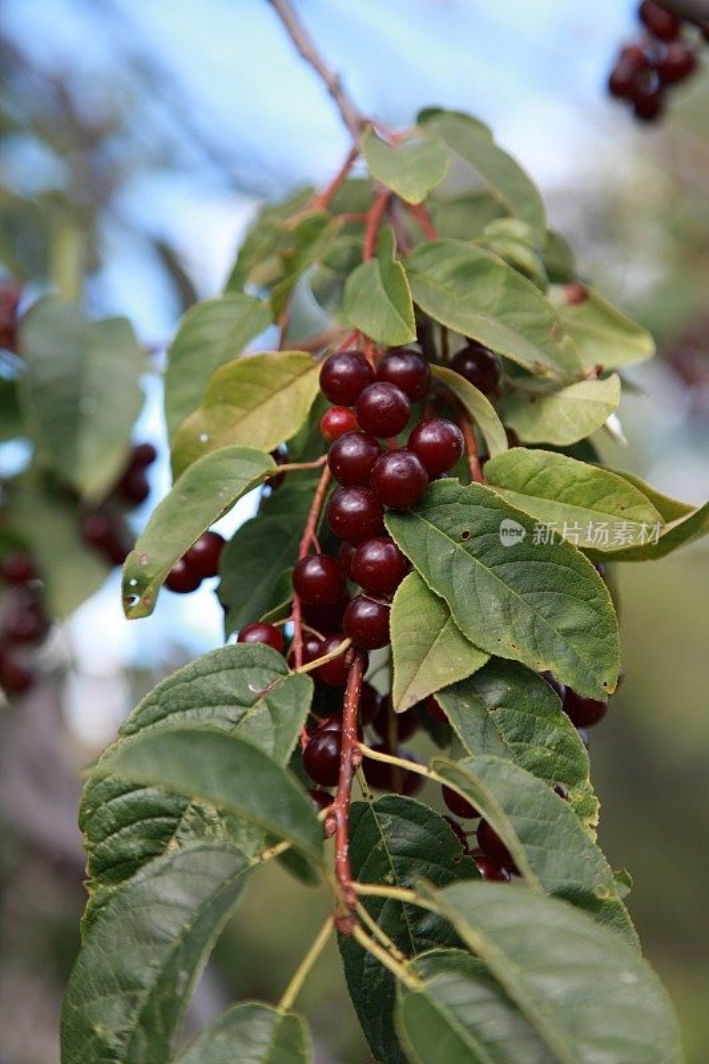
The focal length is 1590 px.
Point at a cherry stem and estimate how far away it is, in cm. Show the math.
Location: (345, 792)
Edges: (342, 932), (355, 651)
Span in the image = √((355 - 342)² + (932 - 651)²) = 281 px
True span ≈ 4.2 cm
Distance = focal length × true span / span in the image = 1590 × 4.2 / 281 = 23.8 cm
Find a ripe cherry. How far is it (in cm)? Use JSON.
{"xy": [323, 754], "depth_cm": 24.5}
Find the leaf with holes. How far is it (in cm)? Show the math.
Location: (511, 584)
Edges: (418, 504), (617, 674)
Span in the image = √((617 - 418)² + (674 - 504)²) = 262 px
True span ≈ 4.1 cm
Distance = focal length × true span / span in the image = 1590 × 4.1 / 262 = 24.9 cm
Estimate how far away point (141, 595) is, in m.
0.268
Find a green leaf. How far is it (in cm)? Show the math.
Location: (173, 817)
Edges: (85, 923), (280, 655)
Span in the image = √((280 - 85)² + (923 - 655)²) = 331 px
True span ≈ 5.0 cm
Distance = focal length × true span / span in the image = 1590 × 5.0 / 331 = 24.0 cm
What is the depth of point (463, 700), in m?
0.247
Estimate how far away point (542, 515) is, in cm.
25.8
